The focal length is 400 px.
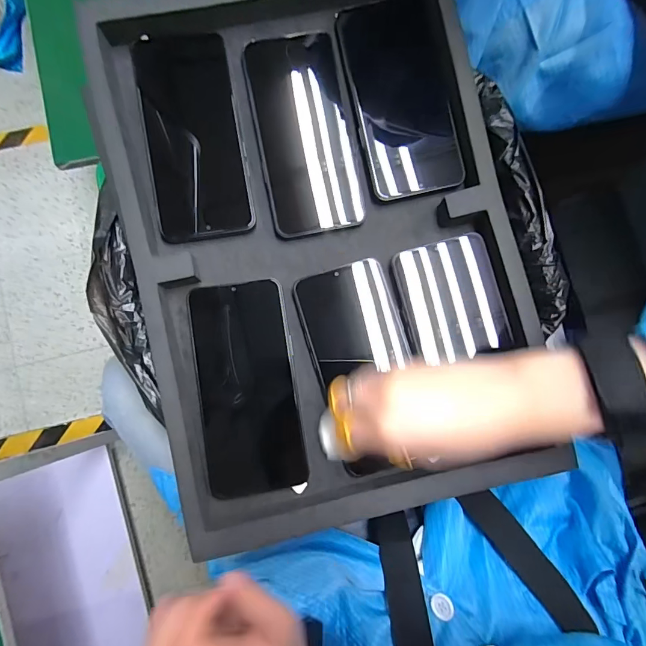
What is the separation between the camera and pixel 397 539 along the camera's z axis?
1.188ft

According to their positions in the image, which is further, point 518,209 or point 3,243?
point 3,243

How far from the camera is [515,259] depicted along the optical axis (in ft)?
1.000

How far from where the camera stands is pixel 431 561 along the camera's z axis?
1.165 feet

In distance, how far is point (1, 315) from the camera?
987 mm

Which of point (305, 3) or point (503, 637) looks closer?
point (503, 637)

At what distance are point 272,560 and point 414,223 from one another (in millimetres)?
346

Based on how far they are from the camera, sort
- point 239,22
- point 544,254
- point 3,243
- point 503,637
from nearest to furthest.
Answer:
point 503,637 → point 239,22 → point 544,254 → point 3,243

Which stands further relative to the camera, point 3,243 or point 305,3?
point 3,243

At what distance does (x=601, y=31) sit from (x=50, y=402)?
1.213 metres

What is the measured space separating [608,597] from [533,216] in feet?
1.201

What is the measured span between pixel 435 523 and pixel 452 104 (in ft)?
1.232

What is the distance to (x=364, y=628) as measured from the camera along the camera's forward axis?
33.7cm

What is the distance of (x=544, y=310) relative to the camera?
42.2 cm

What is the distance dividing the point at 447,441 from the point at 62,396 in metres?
1.035

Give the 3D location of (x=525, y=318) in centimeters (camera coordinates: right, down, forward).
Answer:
(15.4, -0.3, 29.9)

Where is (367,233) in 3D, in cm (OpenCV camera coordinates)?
(3.8, -7.6, 33.8)

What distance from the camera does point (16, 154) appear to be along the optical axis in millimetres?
1035

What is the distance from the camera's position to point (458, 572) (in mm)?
347

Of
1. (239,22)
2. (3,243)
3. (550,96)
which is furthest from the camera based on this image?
(3,243)

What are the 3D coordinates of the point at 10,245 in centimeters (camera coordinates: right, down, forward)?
(-79.6, -19.7, 102.0)

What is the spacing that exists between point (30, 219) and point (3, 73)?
39.2 cm

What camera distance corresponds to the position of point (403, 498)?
0.287 m
